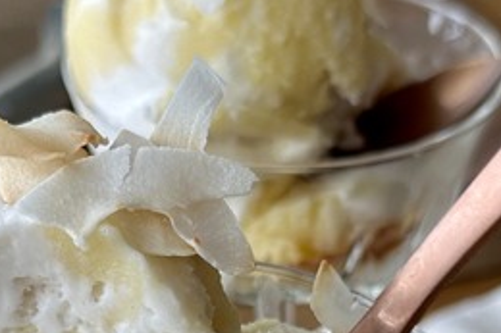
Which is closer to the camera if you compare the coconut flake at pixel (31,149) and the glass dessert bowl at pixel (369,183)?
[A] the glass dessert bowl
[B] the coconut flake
B
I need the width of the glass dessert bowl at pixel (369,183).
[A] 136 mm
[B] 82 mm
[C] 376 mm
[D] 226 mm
B
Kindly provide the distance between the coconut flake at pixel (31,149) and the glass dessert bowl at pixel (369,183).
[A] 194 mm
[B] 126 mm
B
